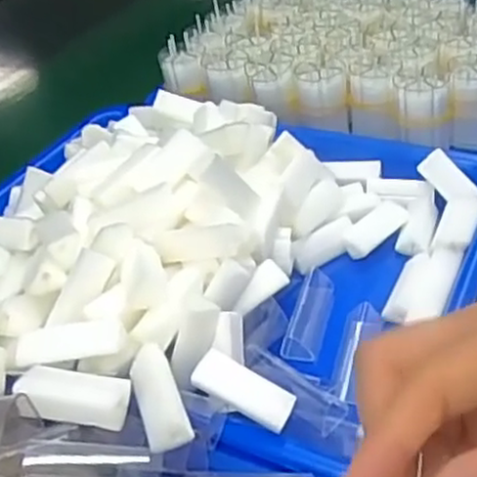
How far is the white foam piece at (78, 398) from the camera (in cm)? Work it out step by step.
Endpoints: (12, 387), (128, 406)
Physical size ≈ 4.9 cm
Size in pixels = √((128 − 12)² + (406 − 387)²) = 118 px
Focal length ≈ 710 px
Depth = focal length × physical size / size in pixels = 710 × 4.9 / 118 = 29.5 cm
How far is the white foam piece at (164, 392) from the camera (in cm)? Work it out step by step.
Endpoints: (142, 345), (176, 448)
Physical size ≈ 4.6 cm
Size in pixels = √((176 − 142)² + (448 − 345)²) = 108 px
Depth = focal length × physical size / size in pixels = 710 × 4.6 / 108 = 30.2 cm
